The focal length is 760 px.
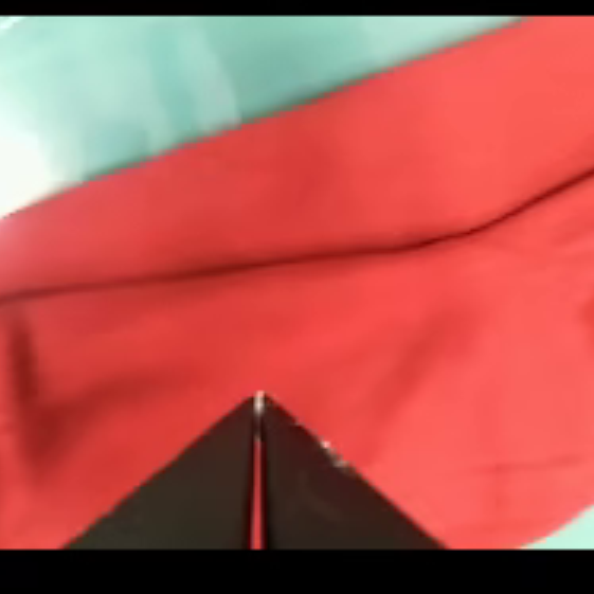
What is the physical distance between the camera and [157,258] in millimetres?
254

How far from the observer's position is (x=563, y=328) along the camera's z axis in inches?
10.93

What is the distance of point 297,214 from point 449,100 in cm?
6.6

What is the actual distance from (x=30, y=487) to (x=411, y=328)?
0.460 ft

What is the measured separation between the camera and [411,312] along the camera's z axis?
10.55 inches

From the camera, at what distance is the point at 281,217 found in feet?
0.85

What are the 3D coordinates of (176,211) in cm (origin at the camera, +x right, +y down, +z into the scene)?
(-4.0, -2.9, 25.3)

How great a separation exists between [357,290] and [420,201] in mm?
38

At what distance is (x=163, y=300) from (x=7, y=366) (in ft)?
0.18

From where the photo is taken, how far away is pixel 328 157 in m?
0.26

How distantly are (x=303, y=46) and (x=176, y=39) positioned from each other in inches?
1.67

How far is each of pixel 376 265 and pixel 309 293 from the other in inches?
0.99

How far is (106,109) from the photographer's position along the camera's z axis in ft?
0.81

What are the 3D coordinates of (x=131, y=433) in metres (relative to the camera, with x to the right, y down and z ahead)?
(-0.056, 0.046, 0.256)

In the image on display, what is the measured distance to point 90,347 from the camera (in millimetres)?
251

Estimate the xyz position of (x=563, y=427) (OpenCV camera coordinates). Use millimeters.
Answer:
(96, 47, 280)

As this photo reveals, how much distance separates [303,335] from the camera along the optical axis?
0.862ft

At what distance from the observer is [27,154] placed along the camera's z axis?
242 millimetres
